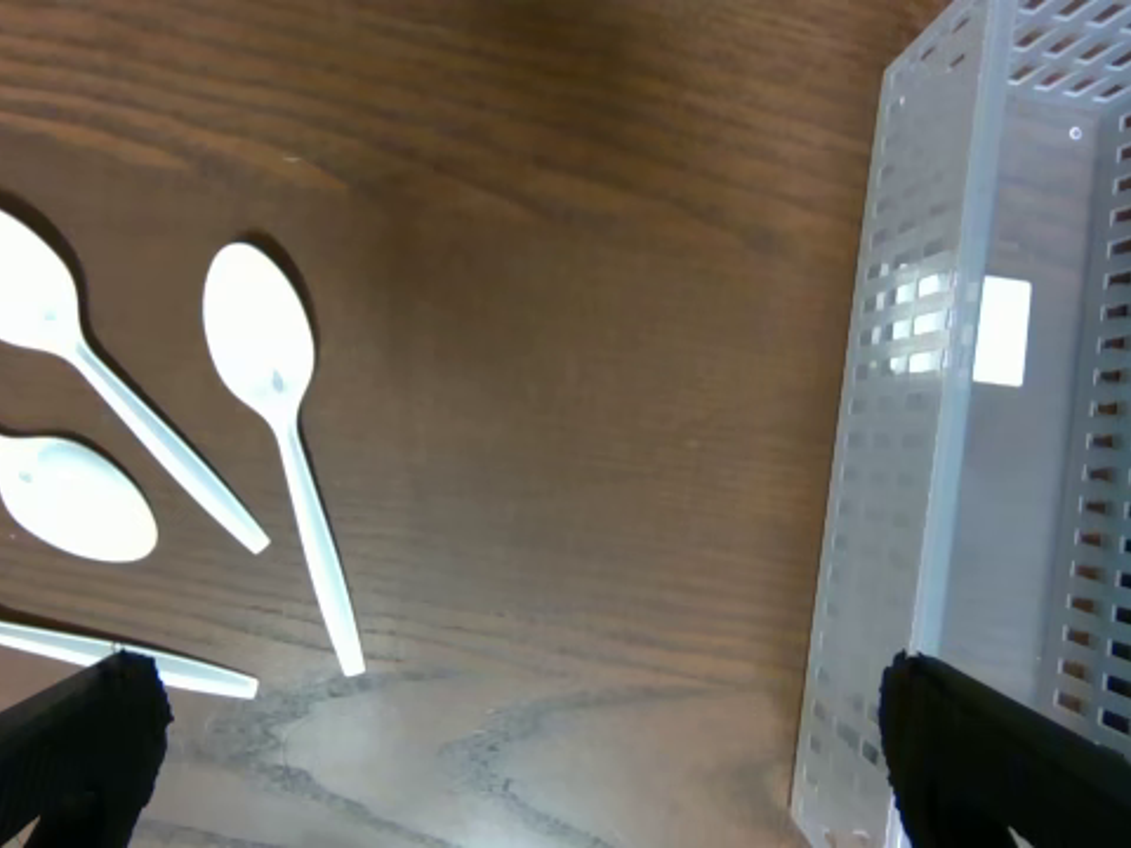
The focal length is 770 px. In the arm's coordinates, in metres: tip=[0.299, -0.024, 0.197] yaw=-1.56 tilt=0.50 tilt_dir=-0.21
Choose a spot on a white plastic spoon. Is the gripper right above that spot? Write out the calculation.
White plastic spoon: at (3, 274)
Going straight down, the gripper lands at: (448, 526)
Offset right in the picture ≈ -0.165 m
Offset up in the picture ≈ 0.094 m
Picture right, in the arm's axes = (cos(yaw), sin(yaw)) = (cos(-1.56), sin(-1.56)) = (0.011, -1.000)
Picture up, in the arm's axes = (-sin(yaw), cos(yaw)) = (1.000, 0.011)
Move = offset right × picture right + offset up × picture up = -0.165 × (0.011, -1.000) + 0.094 × (1.000, 0.011) = (0.092, 0.166) m
New position = tip + move = (0.299, -0.024) + (0.092, 0.166) = (0.391, 0.142) m
Distance to move = √(0.092² + 0.166²) = 0.190 m
Lined up (within 0.02 m)? 0.190 ≥ 0.02, so no
